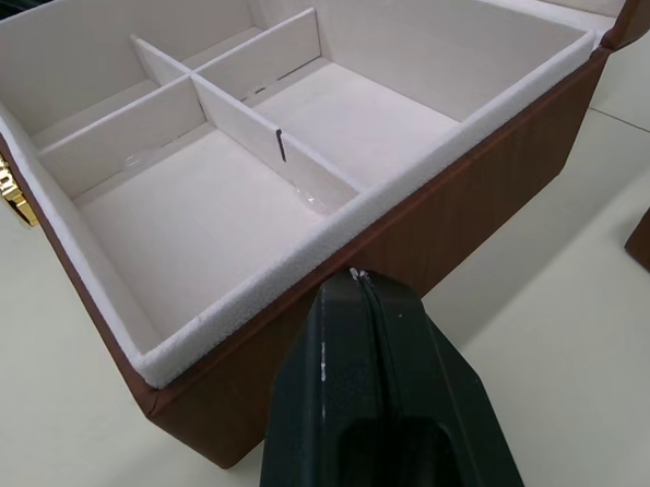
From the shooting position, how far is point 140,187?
0.628ft

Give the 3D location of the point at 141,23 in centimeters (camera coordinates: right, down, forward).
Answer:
(-10.0, -12.0, 23.1)

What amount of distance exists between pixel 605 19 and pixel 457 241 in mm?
90

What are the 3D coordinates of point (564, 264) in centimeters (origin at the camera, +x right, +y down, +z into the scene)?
(8.3, 0.7, 14.6)

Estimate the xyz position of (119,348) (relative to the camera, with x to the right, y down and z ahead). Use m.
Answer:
(-0.044, 0.023, 0.091)

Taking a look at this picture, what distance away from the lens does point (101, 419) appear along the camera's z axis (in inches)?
5.25

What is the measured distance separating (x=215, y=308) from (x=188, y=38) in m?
0.215

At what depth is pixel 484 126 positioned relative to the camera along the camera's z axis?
117 millimetres

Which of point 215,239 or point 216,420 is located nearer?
point 216,420

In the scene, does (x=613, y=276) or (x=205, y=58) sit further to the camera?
(x=205, y=58)

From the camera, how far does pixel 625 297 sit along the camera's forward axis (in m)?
0.136

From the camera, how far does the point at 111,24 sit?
224 mm

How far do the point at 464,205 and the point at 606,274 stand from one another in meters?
0.058

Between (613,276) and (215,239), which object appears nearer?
(613,276)

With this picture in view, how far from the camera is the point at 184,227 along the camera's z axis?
173mm

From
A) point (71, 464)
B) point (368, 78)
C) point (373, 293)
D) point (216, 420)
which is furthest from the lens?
point (368, 78)

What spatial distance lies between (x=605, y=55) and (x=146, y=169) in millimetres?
185

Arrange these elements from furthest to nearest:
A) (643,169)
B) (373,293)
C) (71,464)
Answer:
(643,169), (71,464), (373,293)

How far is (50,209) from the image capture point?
0.387 feet

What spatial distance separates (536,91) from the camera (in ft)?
0.418

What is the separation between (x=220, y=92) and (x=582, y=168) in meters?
0.155

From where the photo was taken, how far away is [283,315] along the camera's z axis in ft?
0.306

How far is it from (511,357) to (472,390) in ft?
0.245
